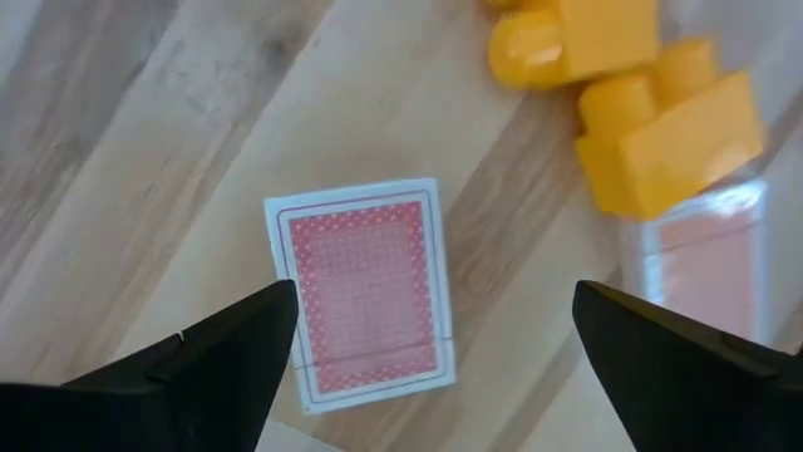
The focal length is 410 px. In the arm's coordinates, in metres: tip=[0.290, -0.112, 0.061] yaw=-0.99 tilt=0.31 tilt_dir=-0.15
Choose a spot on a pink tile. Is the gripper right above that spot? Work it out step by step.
Pink tile: pixel (364, 291)
Going straight down, the gripper lands at: (401, 261)
Gap right in the image ≈ -0.015 m
Gap up in the image ≈ -0.012 m
Image right, in the arm's axes = (cos(yaw), sin(yaw)) = (cos(-0.99), sin(-0.99)) = (0.549, -0.836)
Image up, in the arm's axes = (-sin(yaw), cos(yaw)) = (0.836, 0.549)
Move = gap right × image right + gap up × image up = -0.015 × (0.549, -0.836) + (-0.012) × (0.836, 0.549) = (-0.018, 0.006) m
New position = tip + move = (0.290, -0.112) + (-0.018, 0.006) = (0.272, -0.106) m
Length of the move = √((-0.018)² + 0.006²) = 0.019 m
Lined up (within 0.02 m)? 0.019 < 0.02, so yes
